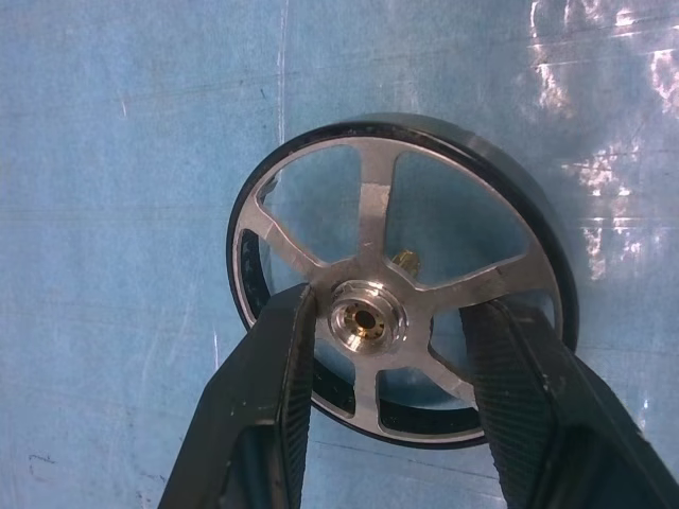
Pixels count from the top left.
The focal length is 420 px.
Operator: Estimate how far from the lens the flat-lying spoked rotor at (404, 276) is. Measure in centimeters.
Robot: That's 9.2 cm.
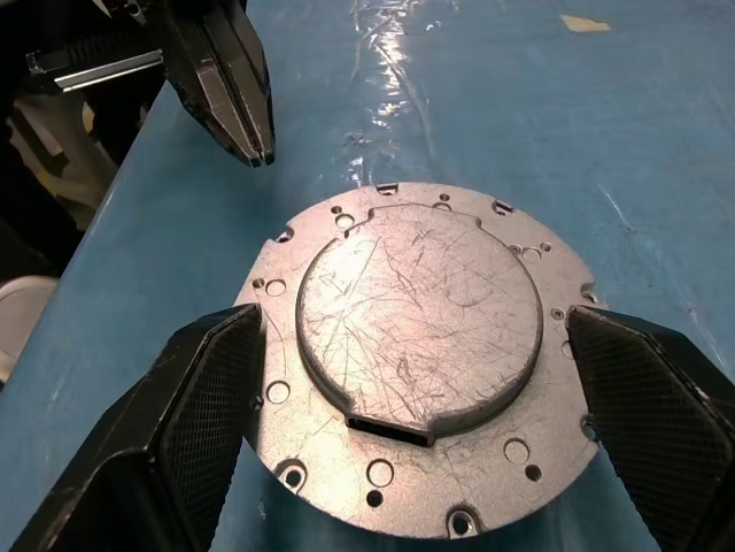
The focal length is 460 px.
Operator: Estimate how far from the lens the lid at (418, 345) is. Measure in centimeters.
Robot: That's 9.3 cm.
